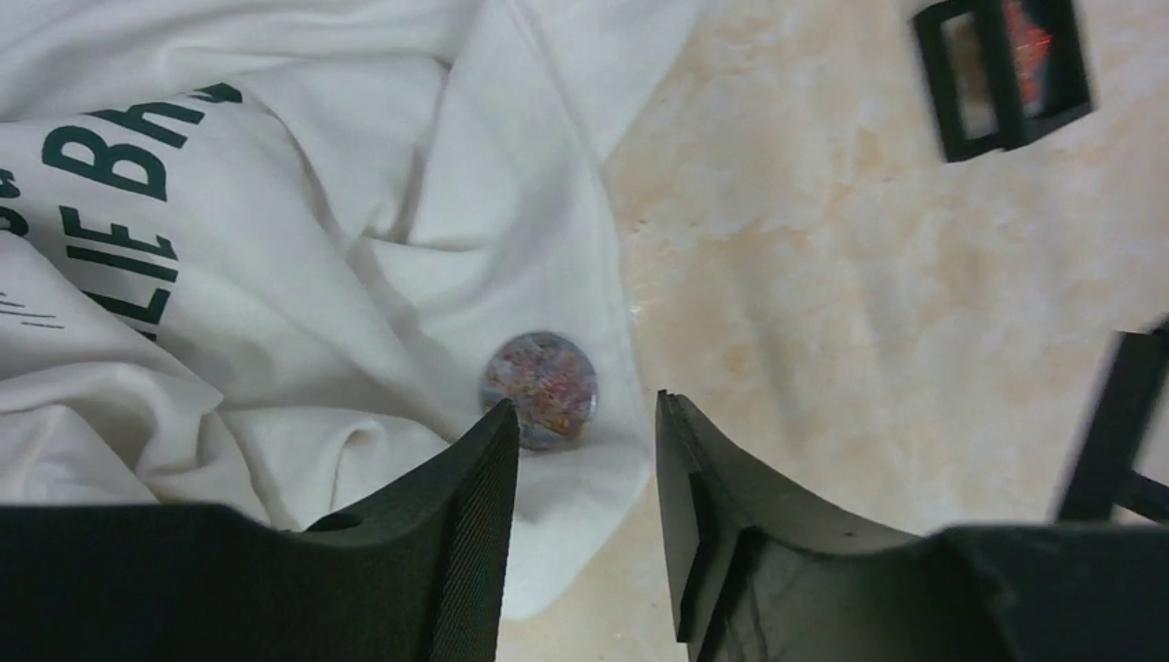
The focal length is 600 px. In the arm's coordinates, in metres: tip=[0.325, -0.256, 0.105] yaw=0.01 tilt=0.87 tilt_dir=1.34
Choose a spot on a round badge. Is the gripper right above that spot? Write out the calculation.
Round badge: at (542, 375)
Spot straight below the gripper: (536, 375)
Offset right in the picture ≈ 0.003 m
Offset up in the picture ≈ 0.000 m
Picture right, in the arm's axes = (cos(yaw), sin(yaw)) = (cos(0.01), sin(0.01)) = (1.000, 0.010)
Picture up, in the arm's axes = (-sin(yaw), cos(yaw)) = (-0.010, 1.000)
Move = offset right × picture right + offset up × picture up = 0.003 × (1.000, 0.010) + 0.000 × (-0.010, 1.000) = (0.003, 0.000) m
Target = tip + move = (0.325, -0.256) + (0.003, 0.000) = (0.328, -0.256) m
Distance to move = √(0.003² + 0.000²) = 0.003 m
Lined up (within 0.02 m)? 0.003 < 0.02, so yes
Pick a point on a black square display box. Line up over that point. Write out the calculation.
Black square display box: at (1008, 106)
Spot straight below the gripper: (536, 375)
Offset right in the picture ≈ 0.195 m
Offset up in the picture ≈ 0.111 m
Picture right, in the arm's axes = (cos(yaw), sin(yaw)) = (cos(0.01), sin(0.01)) = (1.000, 0.010)
Picture up, in the arm's axes = (-sin(yaw), cos(yaw)) = (-0.010, 1.000)
Move = offset right × picture right + offset up × picture up = 0.195 × (1.000, 0.010) + 0.111 × (-0.010, 1.000) = (0.194, 0.113) m
Target = tip + move = (0.325, -0.256) + (0.194, 0.113) = (0.519, -0.143) m
Distance to move = √(0.194² + 0.113²) = 0.225 m
Lined up already (within 0.02 m)? 0.225 ≥ 0.02, so no
